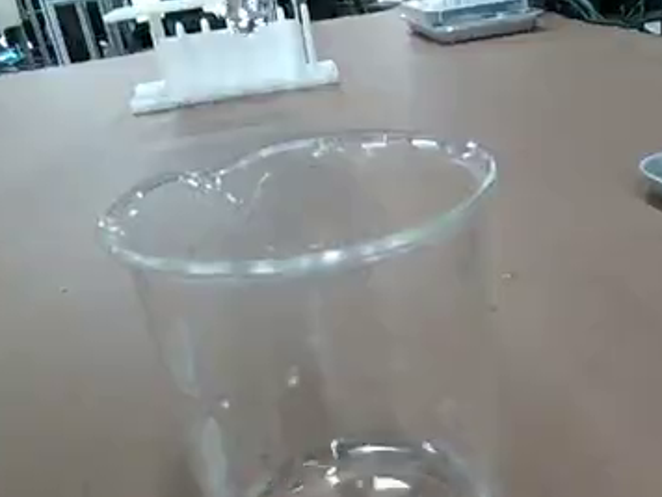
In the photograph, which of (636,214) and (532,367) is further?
(636,214)

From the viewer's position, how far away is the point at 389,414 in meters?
0.161

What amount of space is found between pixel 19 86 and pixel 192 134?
0.610 meters

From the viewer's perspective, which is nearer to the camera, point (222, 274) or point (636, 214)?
point (222, 274)

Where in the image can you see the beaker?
(311, 335)

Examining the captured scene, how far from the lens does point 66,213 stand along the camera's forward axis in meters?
0.507

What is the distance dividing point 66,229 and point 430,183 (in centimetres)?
35.3

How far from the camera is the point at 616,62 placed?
697 millimetres

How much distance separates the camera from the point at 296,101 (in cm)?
74.2

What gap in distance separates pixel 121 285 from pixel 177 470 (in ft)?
0.545

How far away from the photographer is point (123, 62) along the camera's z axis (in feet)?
4.051

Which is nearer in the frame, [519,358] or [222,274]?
[222,274]

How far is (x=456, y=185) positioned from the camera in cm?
17.5

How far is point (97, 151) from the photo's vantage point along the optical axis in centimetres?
66.9

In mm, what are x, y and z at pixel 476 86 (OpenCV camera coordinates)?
(138, -151, 682)

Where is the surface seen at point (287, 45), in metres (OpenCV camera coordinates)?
(-0.044, -0.214, 0.798)

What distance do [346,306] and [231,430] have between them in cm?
4.2

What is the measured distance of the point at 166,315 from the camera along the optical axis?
0.501 feet
